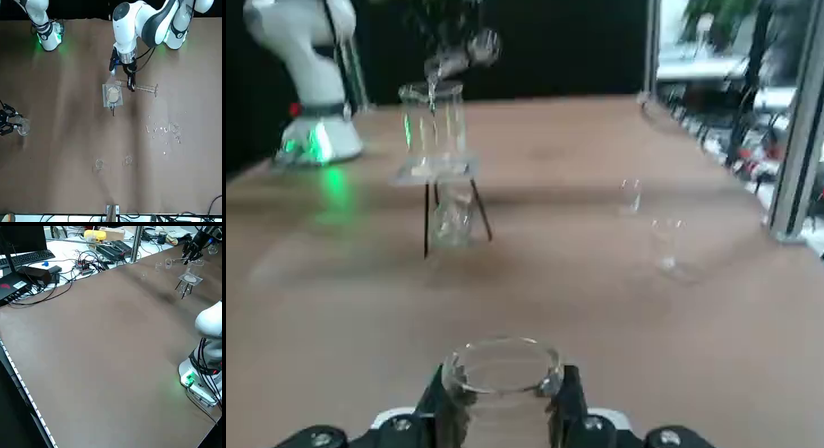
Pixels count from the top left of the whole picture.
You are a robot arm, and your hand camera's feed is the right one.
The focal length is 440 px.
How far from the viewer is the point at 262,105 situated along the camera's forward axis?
1.209 metres

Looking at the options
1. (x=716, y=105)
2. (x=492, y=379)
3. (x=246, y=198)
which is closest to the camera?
(x=492, y=379)

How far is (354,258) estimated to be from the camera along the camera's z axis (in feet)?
2.314

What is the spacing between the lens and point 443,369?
141mm

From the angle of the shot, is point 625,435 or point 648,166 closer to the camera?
point 625,435

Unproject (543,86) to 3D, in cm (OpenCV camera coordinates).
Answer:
(7.5, -54.7, 175.2)

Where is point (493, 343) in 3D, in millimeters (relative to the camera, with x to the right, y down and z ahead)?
(-10, 40, 147)

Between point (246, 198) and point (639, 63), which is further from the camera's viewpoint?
point (639, 63)

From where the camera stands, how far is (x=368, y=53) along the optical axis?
1738mm

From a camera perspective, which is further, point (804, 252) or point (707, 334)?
point (804, 252)

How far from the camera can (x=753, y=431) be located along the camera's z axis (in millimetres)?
380

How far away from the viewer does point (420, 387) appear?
17.82 inches

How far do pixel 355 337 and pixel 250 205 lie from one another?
1.913 feet

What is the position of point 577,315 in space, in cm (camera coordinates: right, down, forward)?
(6.6, 11.4, 54.4)

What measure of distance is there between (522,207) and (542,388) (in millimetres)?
725

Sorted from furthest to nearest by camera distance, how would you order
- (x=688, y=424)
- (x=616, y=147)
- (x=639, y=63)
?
(x=639, y=63) → (x=616, y=147) → (x=688, y=424)

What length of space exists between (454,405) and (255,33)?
116.5 cm

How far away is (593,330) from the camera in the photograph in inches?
20.24

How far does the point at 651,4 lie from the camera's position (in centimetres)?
158.1

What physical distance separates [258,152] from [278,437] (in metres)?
1.010

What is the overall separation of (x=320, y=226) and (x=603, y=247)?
0.521 meters

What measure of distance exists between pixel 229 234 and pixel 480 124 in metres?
0.865

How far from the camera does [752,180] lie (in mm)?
907
